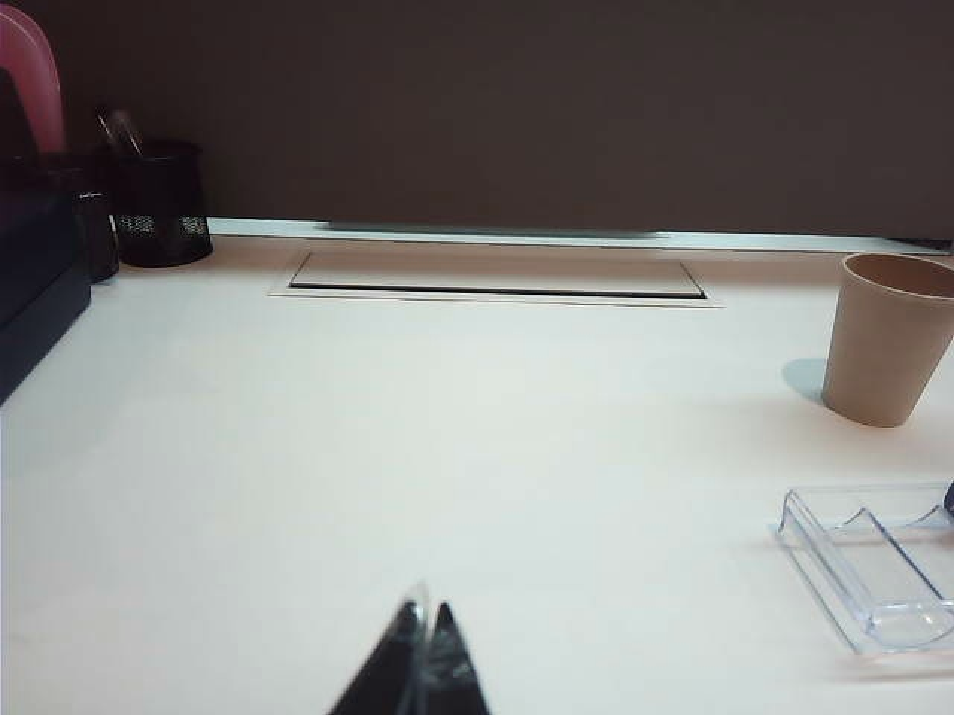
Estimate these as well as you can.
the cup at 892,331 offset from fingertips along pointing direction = 285 mm
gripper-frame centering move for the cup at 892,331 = right: 236 mm, down: 95 mm
